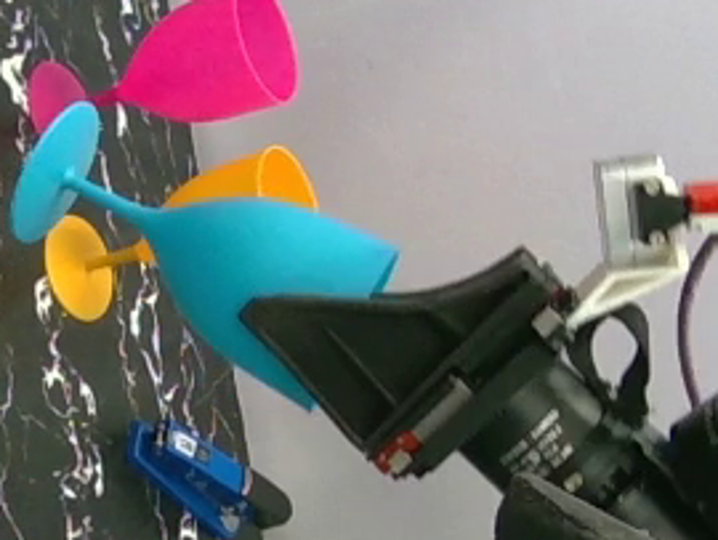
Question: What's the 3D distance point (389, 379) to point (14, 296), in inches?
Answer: about 12.3 inches

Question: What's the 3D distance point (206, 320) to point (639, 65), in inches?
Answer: about 19.0 inches

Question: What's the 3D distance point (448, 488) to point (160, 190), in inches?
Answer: about 13.4 inches

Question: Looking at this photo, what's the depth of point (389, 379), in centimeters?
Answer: about 42.5 centimeters

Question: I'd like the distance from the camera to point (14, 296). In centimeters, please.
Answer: about 63.7 centimeters

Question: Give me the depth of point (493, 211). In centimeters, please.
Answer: about 86.1 centimeters

